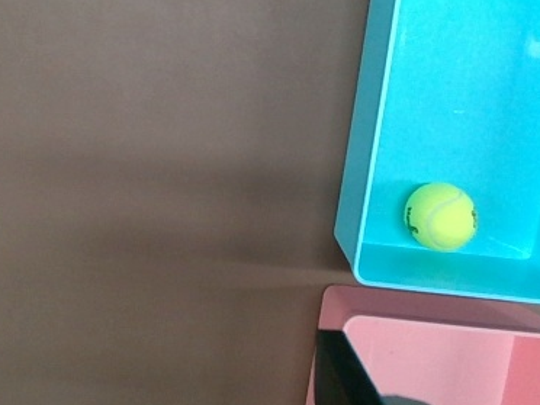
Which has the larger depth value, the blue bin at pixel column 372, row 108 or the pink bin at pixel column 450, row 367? the pink bin
